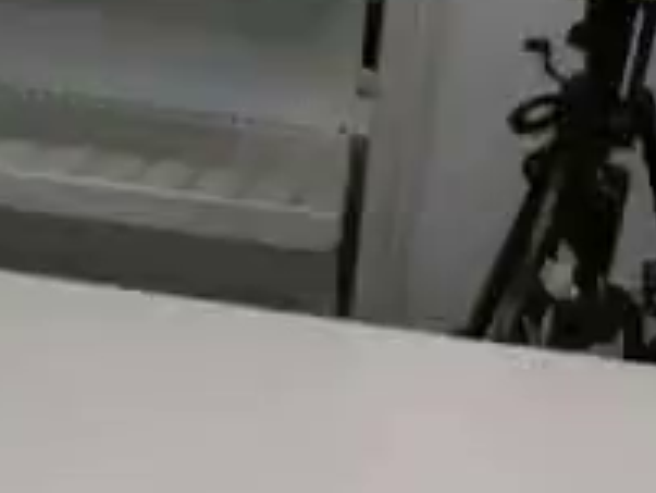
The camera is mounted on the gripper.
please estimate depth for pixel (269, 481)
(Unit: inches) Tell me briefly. Pixel (269, 481) has a depth from the camera of 18.5 in.
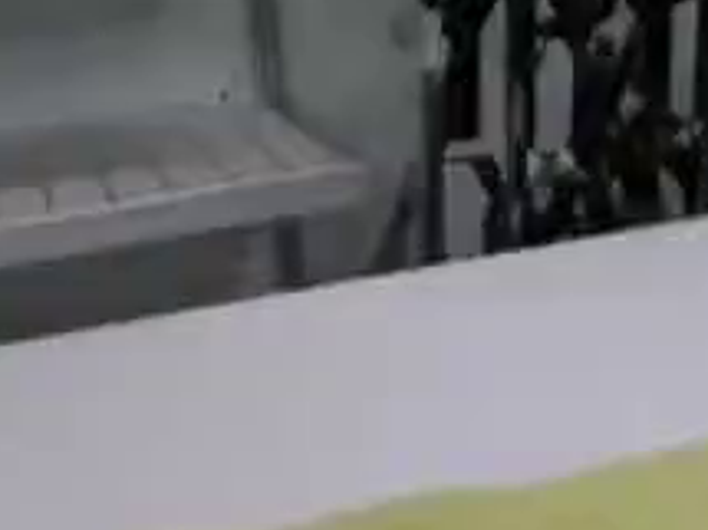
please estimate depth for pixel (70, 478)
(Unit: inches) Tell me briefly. Pixel (70, 478) has a depth from the camera of 16.1 in.
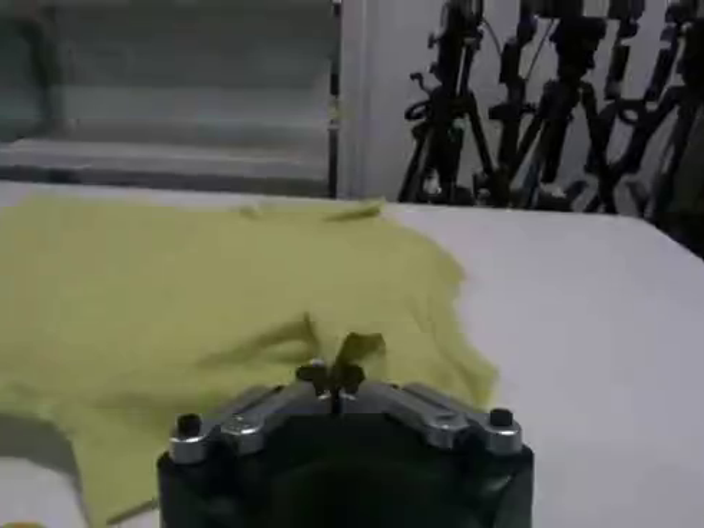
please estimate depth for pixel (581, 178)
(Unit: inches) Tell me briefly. Pixel (581, 178) has a depth from the camera of 51.1 in.
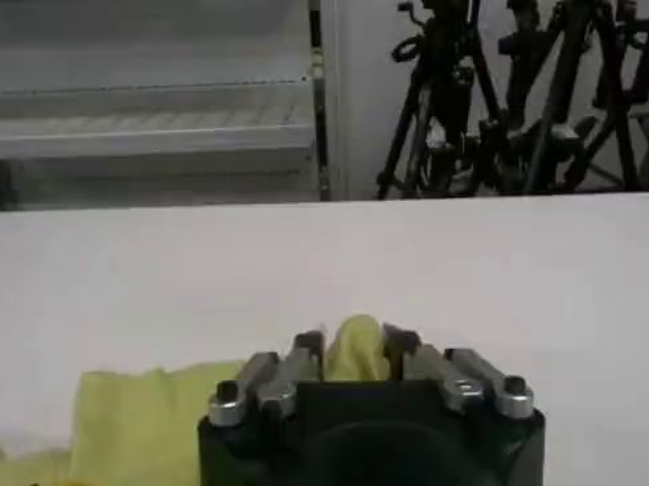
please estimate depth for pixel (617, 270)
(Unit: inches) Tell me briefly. Pixel (617, 270) has a depth from the camera of 10.4 in.
